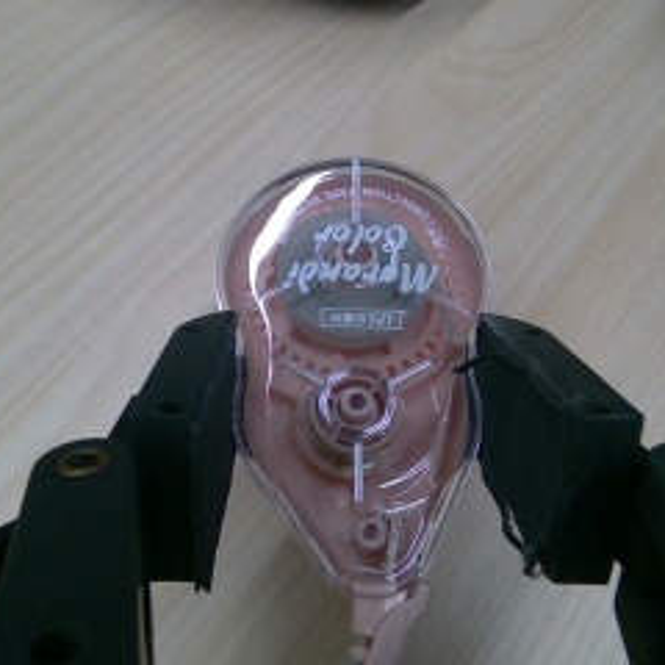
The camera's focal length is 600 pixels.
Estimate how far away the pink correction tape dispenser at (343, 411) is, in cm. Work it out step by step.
Actual size ≈ 3.5 cm
Edges: (239, 411), (475, 411)
Size in pixels = 475 - 239 = 236 px
Depth = focal length * actual size / size in pixels = 600 * 3.5 / 236 = 8.9 cm
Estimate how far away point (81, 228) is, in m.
0.176
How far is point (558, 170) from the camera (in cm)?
18.5
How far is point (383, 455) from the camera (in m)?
0.085
